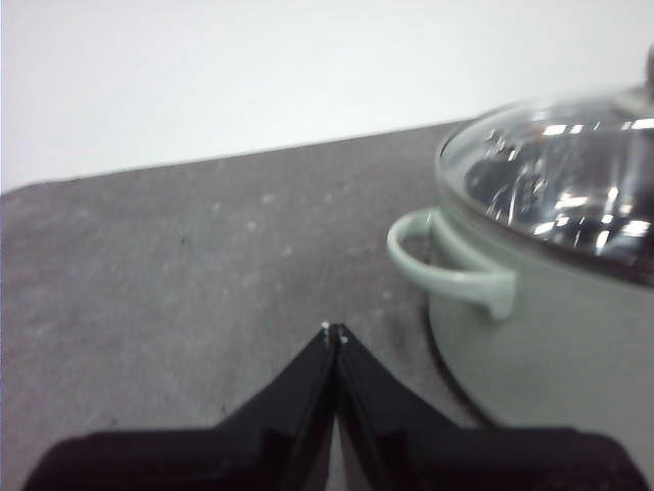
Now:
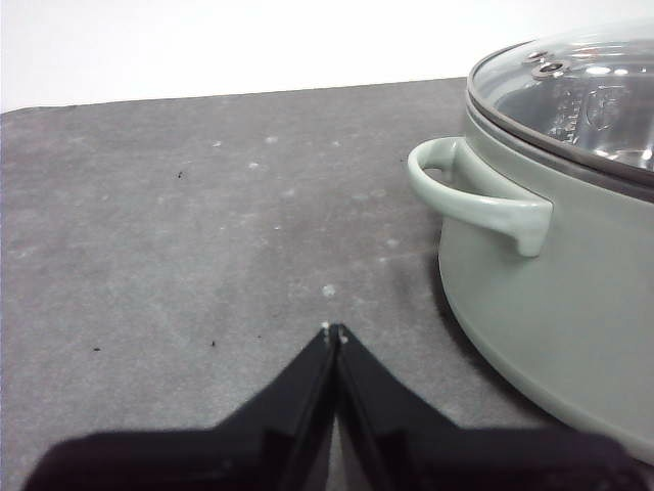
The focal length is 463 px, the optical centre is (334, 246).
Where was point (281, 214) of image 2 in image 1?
[280, 273]
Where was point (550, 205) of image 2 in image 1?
[514, 275]
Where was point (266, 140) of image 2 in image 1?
[262, 200]
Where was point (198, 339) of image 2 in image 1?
[209, 405]
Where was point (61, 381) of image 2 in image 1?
hidden
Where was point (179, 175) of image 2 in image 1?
[182, 241]
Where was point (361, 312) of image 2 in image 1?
hidden
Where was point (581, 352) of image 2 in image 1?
[558, 403]
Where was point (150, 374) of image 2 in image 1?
hidden
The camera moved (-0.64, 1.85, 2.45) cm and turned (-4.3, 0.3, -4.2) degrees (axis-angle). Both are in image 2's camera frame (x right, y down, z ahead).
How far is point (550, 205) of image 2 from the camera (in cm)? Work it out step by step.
Same point in image 1: (514, 275)
Lens distortion: small
Without the rotation = (514, 275) rotated by (4.3, -0.3, 4.2) degrees = (509, 253)
Disparity in y = 253 - 205 = 48 px
Pixels from centre = 253 - 246 = 7 px
Depth = (focal length * move down - pixels from centre * move ahead) / disparity = (463 * 1.85 - 7 * 2.45) / 48 = (856.55 - 17.15) / 48 = 839.4 / 48 = 17.5 cm
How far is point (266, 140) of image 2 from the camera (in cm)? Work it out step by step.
Same point in image 1: (262, 200)
Lens distortion: small
Without the rotation = (262, 200) rotated by (4.3, -0.3, 4.2) degrees = (264, 159)
Disparity in y = 159 - 140 = 19 px
Pixels from centre = 159 - 246 = -87 px
Depth = (focal length * move down - pixels from centre * move ahead) / disparity = (463 * 1.85 - (-87) * 2.45) / 19 = (856.55 - (-213.15)) / 19 = 1069.7 / 19 = 56.3 cm
